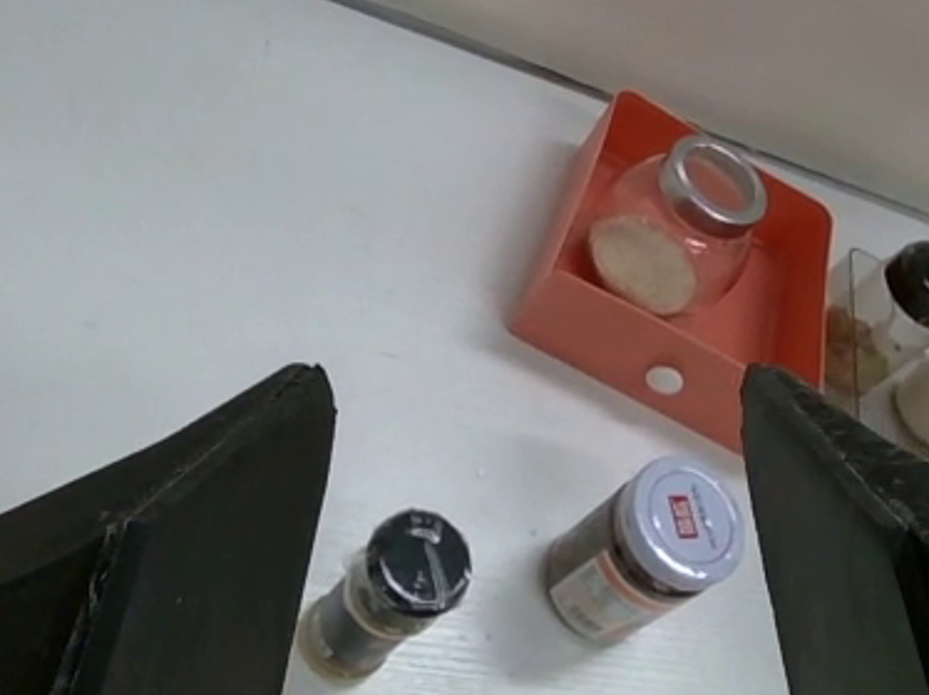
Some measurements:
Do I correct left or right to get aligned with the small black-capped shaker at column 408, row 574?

left

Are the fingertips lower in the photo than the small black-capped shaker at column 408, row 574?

no

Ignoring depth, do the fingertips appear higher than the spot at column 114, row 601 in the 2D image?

yes

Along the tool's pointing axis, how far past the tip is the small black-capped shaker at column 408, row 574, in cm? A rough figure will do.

6

